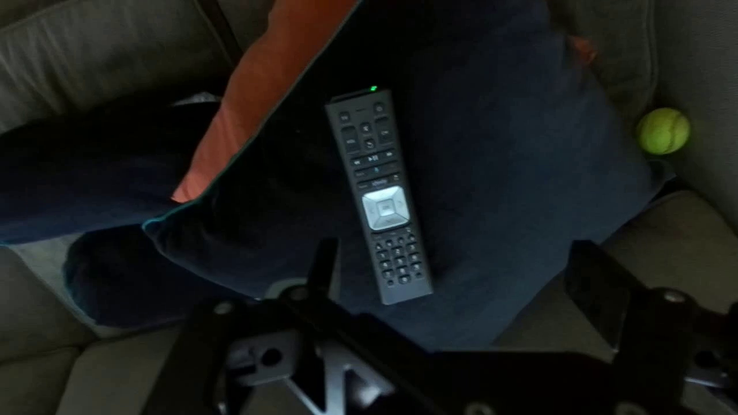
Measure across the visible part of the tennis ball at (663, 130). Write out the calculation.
Actual size ≈ 6.1 cm
Edges: (661, 108), (666, 153)
Size in the image = √((666 - 661)² + (153 - 108)²) = 45 px
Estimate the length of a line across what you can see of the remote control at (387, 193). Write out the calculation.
Actual size ≈ 4.4 cm
Edges: (355, 202), (409, 188)
Size in the image = √((409 - 355)² + (202 - 188)²) = 56 px
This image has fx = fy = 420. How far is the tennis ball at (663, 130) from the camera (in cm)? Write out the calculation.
Distance = focal length × actual size / size in the image = 420 × 6.1 / 45 = 56.9 cm
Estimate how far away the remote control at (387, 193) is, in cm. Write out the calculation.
Distance = focal length × actual size / size in the image = 420 × 4.4 / 56 = 33.0 cm
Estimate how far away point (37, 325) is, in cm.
89.5
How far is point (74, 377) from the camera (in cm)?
84.4
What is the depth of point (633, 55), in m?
0.563
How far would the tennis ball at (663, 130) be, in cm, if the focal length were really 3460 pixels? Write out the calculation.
Distance = focal length × actual size / size in the image = 3460 × 6.1 / 45 = 469.0 cm
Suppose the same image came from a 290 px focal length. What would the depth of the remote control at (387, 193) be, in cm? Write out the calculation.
Distance = focal length × actual size / size in the image = 290 × 4.4 / 56 = 22.8 cm
